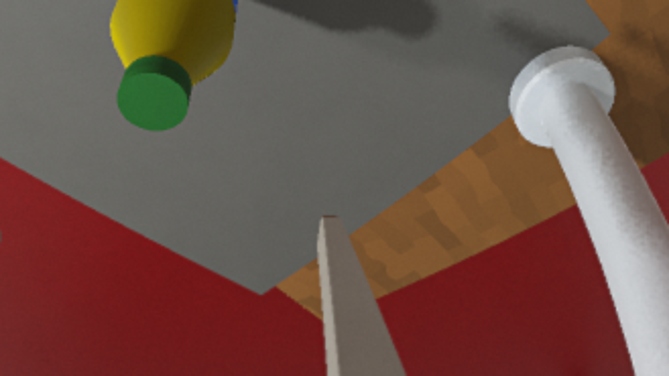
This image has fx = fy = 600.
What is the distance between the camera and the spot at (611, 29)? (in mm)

440

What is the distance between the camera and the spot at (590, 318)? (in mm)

2543

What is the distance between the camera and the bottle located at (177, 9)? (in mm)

249

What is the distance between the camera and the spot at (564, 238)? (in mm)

2112

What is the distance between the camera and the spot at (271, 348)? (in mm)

2505

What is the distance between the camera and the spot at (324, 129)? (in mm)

490

